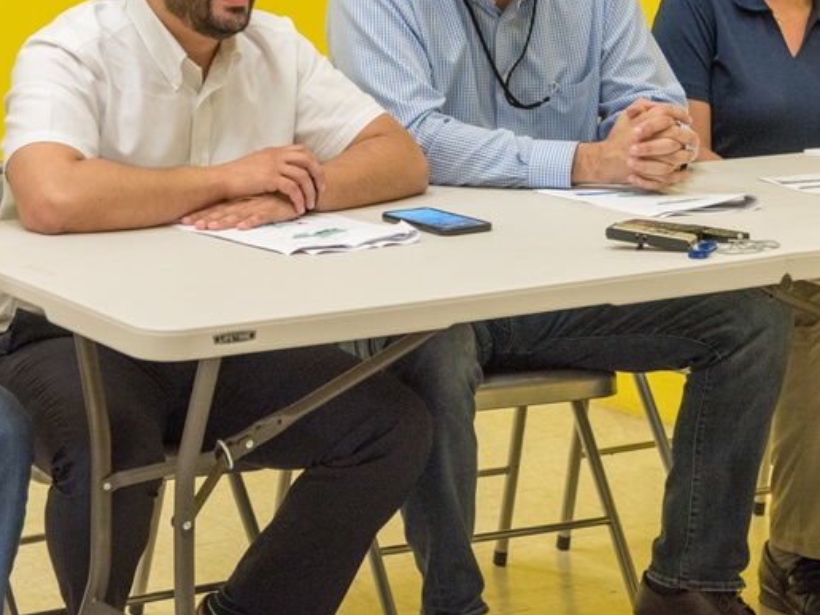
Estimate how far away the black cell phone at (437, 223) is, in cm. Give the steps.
Edges: (387, 211), (481, 233)
True size parallel to the image plane ≈ 13.3 cm
Size in pixels = √((481 - 387)² + (233 - 211)²) = 97 px
Focal length ≈ 1980 px
Distance from the camera = focal length · true size / size in pixels = 1980 · 13.3 / 97 = 271.5 cm
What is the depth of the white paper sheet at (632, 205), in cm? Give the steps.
Edges: (533, 191), (757, 200)
True size parallel to the image plane ≈ 33.0 cm
Size in pixels = √((757 - 533)² + (200 - 191)²) = 224 px
Distance from the camera = focal length · true size / size in pixels = 1980 · 33.0 / 224 = 291.7 cm
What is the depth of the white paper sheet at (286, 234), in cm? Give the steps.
Edges: (200, 234), (408, 225)
True size parallel to the image plane ≈ 27.9 cm
Size in pixels = √((408 - 200)² + (234 - 225)²) = 208 px
Distance from the camera = focal length · true size / size in pixels = 1980 · 27.9 / 208 = 265.6 cm
